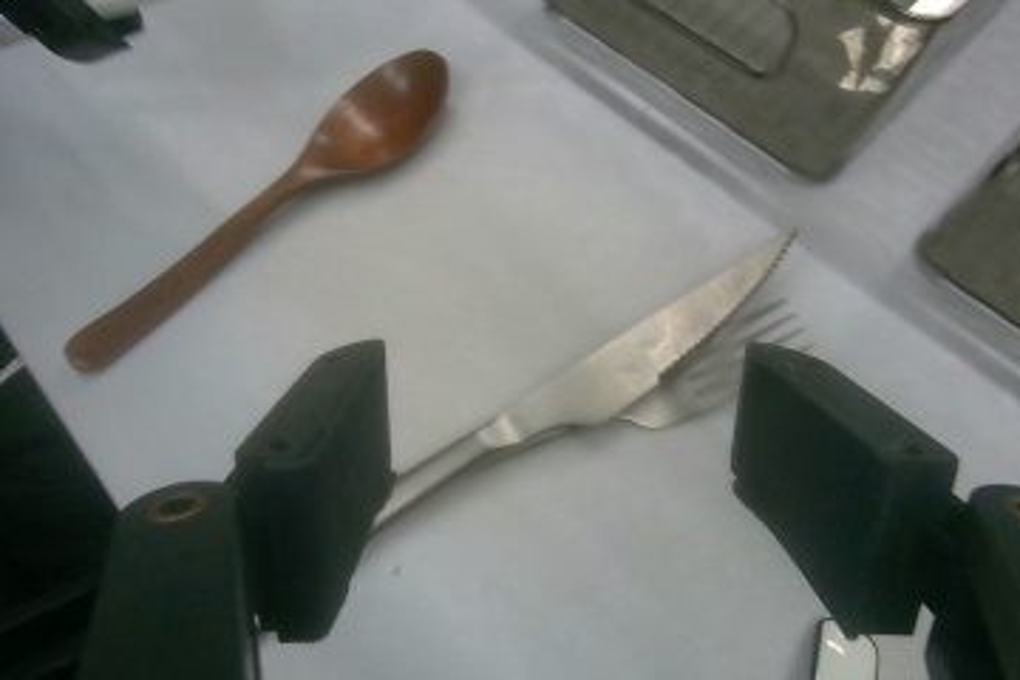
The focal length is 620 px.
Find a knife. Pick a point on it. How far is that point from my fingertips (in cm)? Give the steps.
Where the fingertips would meet: pixel (554, 375), depth ≈ 11.2 cm
Knife: pixel (613, 375), depth ≈ 20.0 cm
Forward = object depth - fingertip depth = 20.0 - 11.2 = 8.8 cm
Right of the fingertips ≈ 2.6 cm
Down from the fingertips ≈ 0.5 cm
Distance = √(forward² + right² + down²) = √(8.8² + 2.6² + 0.5²) = 9.2 cm
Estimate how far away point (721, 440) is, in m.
0.204
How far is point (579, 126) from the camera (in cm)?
25.4
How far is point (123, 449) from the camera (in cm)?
21.9
